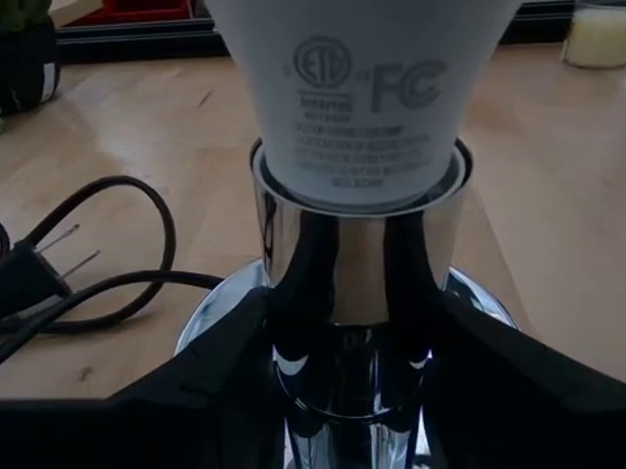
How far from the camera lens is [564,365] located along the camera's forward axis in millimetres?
67

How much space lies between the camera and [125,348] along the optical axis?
14.9cm

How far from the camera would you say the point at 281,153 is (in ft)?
0.233

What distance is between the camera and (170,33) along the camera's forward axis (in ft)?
1.333

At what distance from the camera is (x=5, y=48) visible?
0.275 meters

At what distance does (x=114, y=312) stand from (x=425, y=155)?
0.142 m

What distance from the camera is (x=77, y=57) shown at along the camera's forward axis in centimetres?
40.2

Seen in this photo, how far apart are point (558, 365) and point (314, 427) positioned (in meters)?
0.053

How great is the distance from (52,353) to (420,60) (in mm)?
159

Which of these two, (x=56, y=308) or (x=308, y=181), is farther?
(x=56, y=308)

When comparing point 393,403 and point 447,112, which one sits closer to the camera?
point 447,112

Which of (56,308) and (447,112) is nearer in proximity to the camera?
(447,112)

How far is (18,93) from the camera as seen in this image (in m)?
0.293

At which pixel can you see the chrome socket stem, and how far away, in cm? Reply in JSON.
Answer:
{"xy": [361, 287], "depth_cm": 7.8}

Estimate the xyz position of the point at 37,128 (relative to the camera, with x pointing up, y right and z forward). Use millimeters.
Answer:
(73, -189, 287)

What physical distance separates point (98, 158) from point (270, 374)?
0.701ft

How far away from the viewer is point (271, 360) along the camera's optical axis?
0.092 metres

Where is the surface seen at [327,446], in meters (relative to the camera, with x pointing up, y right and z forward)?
(-0.048, 0.003, 0.095)
